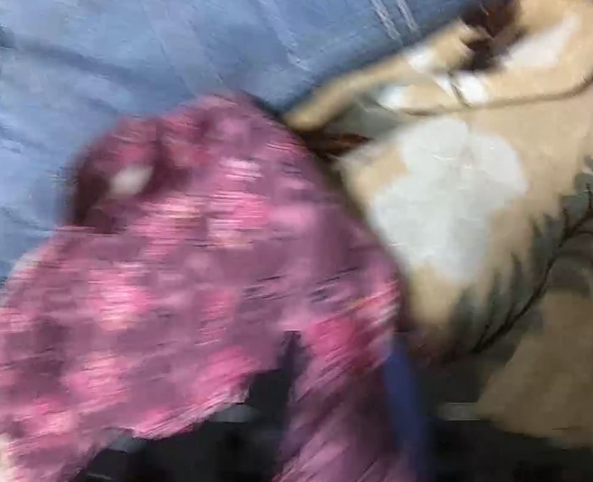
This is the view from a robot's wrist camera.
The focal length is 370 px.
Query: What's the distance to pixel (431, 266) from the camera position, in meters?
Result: approx. 0.143 m
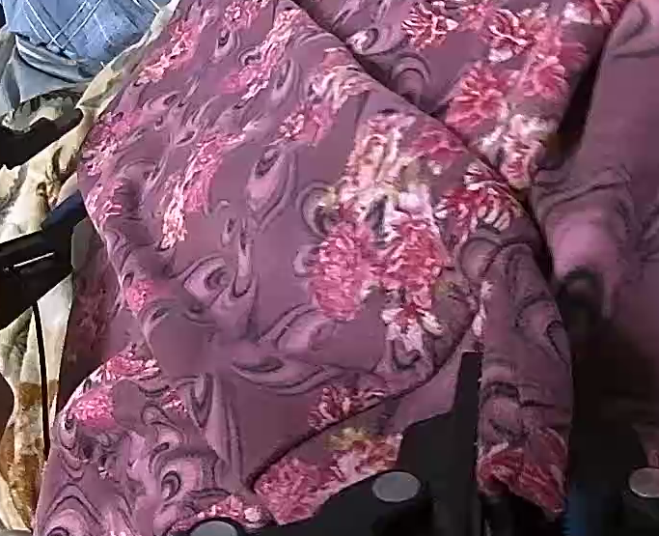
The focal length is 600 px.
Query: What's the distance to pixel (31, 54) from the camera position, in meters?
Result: approx. 0.663 m
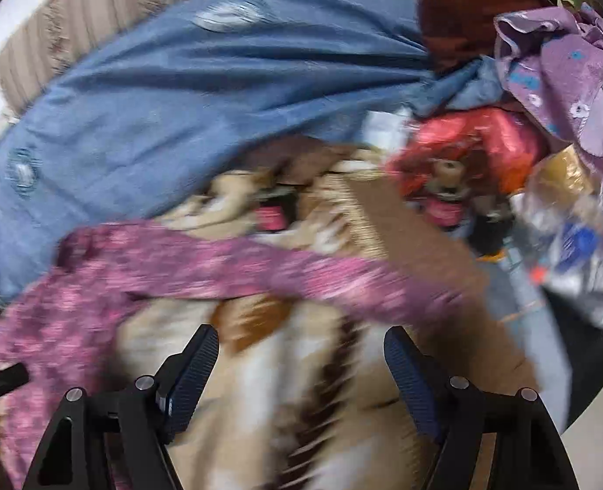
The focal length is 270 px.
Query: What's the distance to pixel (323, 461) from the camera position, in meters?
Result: approx. 0.139 m
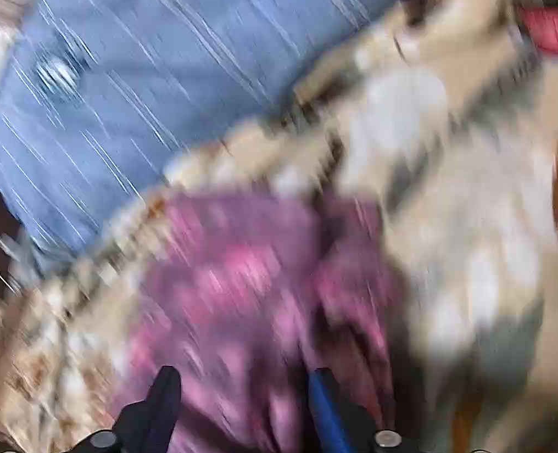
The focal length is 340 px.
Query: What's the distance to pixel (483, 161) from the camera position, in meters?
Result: approx. 0.164 m
